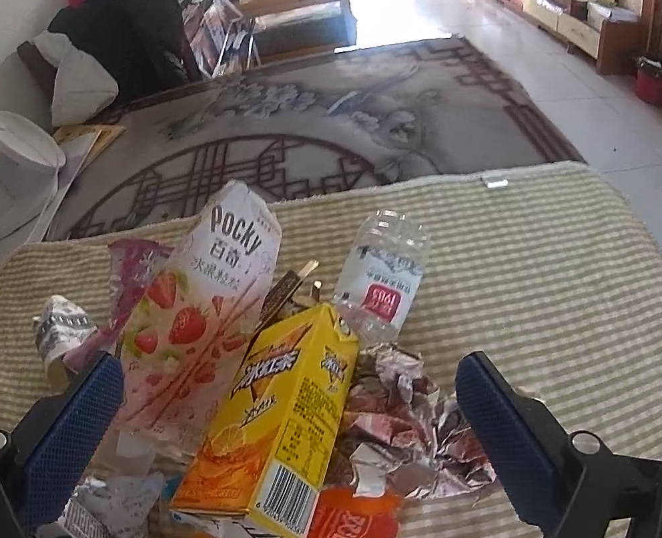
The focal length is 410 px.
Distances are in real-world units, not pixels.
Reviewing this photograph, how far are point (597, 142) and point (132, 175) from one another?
187.1 cm

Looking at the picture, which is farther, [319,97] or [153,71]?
[153,71]

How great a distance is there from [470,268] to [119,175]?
475 millimetres

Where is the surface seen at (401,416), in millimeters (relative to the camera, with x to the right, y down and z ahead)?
(38, 78, 205)

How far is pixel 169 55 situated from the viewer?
79.2cm

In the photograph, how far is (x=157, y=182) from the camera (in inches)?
19.24

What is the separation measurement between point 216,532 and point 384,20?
10.753 ft

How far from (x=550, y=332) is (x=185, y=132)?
0.536 meters

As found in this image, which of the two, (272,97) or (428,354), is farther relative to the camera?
(272,97)

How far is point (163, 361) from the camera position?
198 millimetres

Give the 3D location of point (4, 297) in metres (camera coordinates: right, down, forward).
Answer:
(-0.401, 0.043, 0.390)

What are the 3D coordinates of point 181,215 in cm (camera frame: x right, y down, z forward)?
(-16.7, -5.9, 43.6)

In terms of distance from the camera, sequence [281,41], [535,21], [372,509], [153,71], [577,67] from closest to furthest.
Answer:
[372,509] < [153,71] < [281,41] < [577,67] < [535,21]

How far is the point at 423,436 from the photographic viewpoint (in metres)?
0.197

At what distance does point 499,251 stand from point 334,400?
0.725 ft

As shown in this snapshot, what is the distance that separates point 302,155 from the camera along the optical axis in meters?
0.471

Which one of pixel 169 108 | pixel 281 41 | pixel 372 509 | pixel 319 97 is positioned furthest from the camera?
pixel 281 41

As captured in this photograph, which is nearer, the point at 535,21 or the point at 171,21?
the point at 171,21

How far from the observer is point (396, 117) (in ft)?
1.623

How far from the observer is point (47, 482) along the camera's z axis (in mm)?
61

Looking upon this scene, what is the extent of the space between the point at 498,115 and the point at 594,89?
2024 mm

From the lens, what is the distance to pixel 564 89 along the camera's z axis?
1.838 metres

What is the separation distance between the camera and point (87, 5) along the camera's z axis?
637 mm
